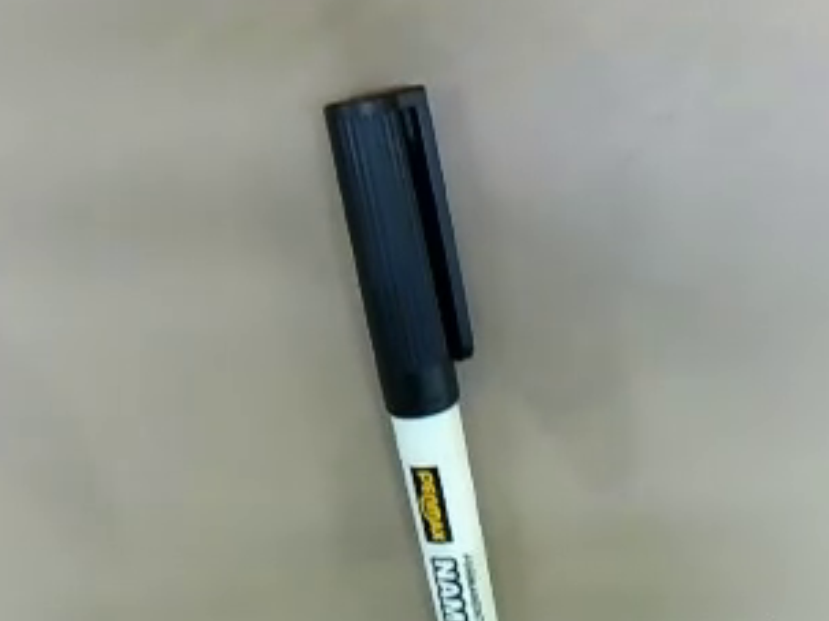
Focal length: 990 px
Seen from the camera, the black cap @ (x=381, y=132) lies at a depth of 0.15 meters.
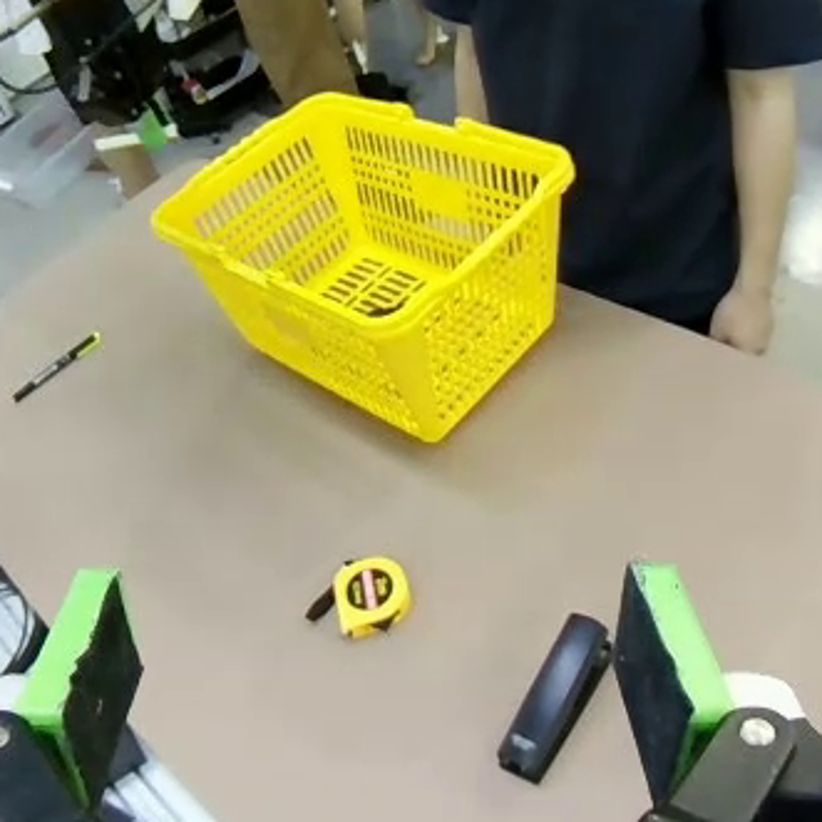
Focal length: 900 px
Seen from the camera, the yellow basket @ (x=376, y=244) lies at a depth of 1.03 meters.
